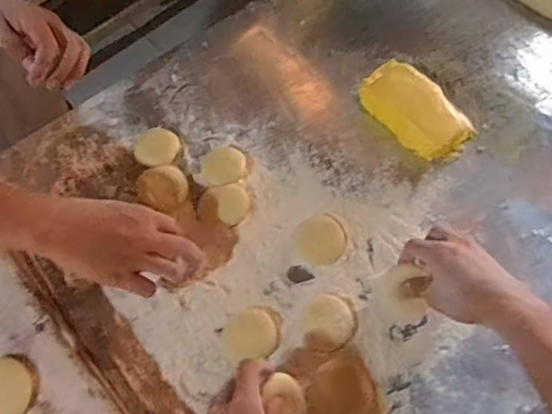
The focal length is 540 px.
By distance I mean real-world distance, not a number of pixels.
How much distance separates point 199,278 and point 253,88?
285mm

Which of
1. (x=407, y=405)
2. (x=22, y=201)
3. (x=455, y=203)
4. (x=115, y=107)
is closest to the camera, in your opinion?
(x=22, y=201)

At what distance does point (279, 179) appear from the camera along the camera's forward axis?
0.676 meters

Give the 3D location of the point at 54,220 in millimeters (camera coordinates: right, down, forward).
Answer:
(-212, 12, 510)

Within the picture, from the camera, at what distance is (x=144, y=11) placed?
1.891 m

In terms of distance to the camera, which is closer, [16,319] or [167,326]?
[16,319]

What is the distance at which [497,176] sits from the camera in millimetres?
672

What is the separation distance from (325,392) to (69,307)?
11.89 inches

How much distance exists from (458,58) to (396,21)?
12.2cm

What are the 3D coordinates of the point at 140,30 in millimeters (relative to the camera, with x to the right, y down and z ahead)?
(-500, -653, 1946)

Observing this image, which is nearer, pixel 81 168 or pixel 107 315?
pixel 107 315

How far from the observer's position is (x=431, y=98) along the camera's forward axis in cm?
68.4

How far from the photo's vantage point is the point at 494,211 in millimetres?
654

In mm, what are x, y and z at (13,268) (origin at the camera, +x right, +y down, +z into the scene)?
(-278, 64, 562)

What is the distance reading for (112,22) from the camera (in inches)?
72.42

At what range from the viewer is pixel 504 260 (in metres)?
0.630

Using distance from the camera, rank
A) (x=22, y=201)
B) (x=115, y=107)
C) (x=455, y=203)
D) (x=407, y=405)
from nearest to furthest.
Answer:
(x=22, y=201), (x=407, y=405), (x=455, y=203), (x=115, y=107)

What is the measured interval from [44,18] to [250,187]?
31.2 centimetres

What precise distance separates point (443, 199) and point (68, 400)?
0.473 meters

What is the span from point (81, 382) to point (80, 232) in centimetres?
14.4

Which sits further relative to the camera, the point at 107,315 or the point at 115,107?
the point at 115,107

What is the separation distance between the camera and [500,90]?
2.372ft

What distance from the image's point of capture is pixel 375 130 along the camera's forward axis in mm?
710
